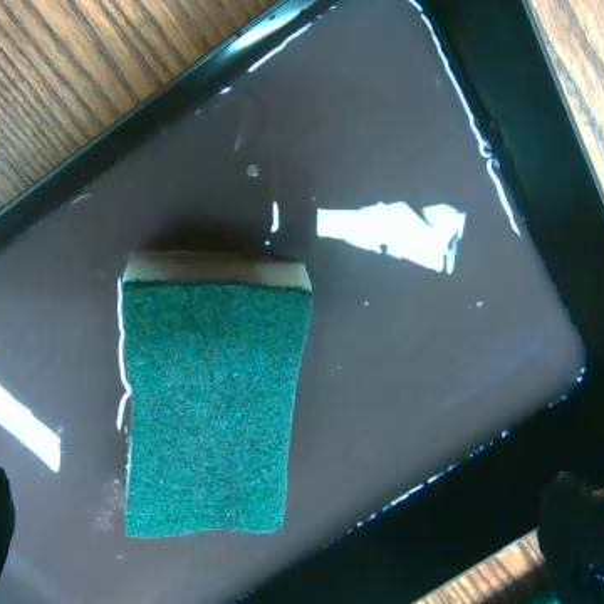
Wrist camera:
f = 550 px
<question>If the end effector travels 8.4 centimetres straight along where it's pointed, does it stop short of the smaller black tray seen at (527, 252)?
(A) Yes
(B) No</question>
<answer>A</answer>
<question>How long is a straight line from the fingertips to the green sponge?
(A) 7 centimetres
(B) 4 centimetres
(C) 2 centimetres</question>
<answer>A</answer>
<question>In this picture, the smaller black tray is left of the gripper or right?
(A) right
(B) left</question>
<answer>A</answer>
